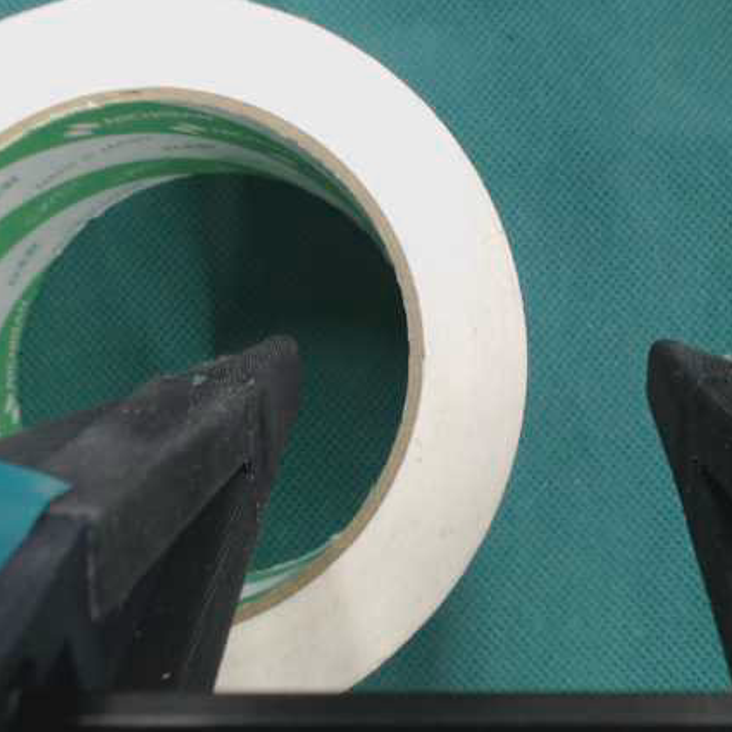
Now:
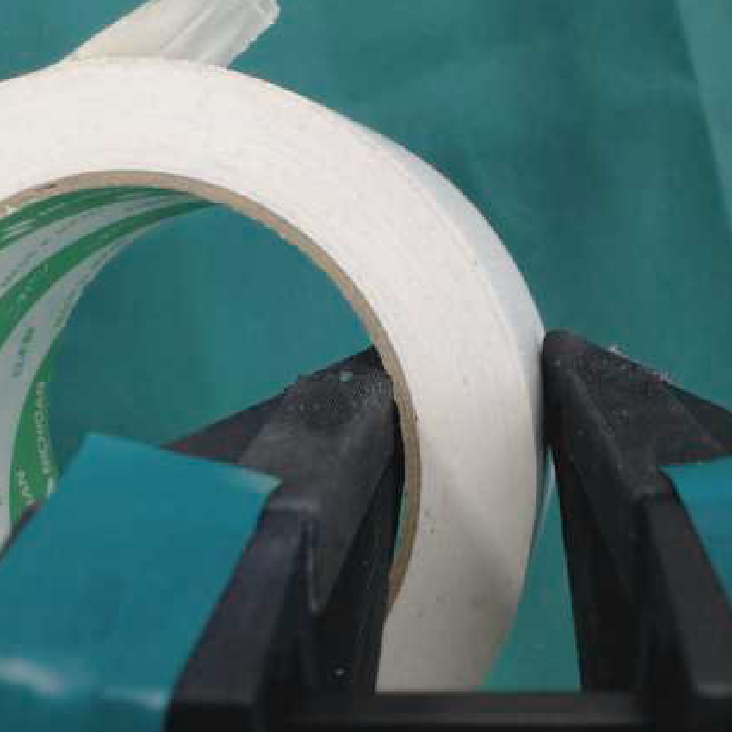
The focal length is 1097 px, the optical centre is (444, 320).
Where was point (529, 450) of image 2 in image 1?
moved
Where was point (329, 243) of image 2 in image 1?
moved
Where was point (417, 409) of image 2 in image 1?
moved
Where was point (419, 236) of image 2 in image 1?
moved
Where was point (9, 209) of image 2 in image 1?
moved
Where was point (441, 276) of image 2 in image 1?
moved
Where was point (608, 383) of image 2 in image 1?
on the gripper
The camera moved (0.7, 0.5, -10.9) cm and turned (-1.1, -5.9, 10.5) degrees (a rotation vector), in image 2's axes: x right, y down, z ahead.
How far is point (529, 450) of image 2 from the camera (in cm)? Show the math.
In image 1: it moved, so can't triangulate
Estimated depth ≈ 13.3 cm
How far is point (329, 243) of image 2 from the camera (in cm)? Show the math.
In image 1: it moved, so can't triangulate
Estimated depth ≈ 13.3 cm
